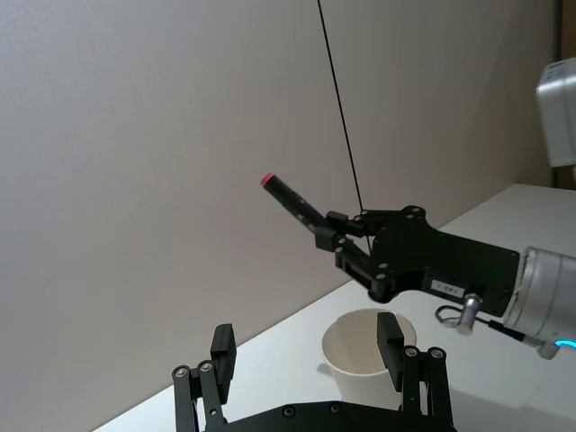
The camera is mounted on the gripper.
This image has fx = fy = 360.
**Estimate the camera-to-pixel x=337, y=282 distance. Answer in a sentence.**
The distance between the lens and pixel x=337, y=282 is 21.6 inches.

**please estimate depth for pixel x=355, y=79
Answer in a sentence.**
The distance from the camera to pixel x=355, y=79 is 19.2 inches.

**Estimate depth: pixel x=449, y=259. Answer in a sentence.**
Along the camera's viewing axis, pixel x=449, y=259 is 8.0 inches out.

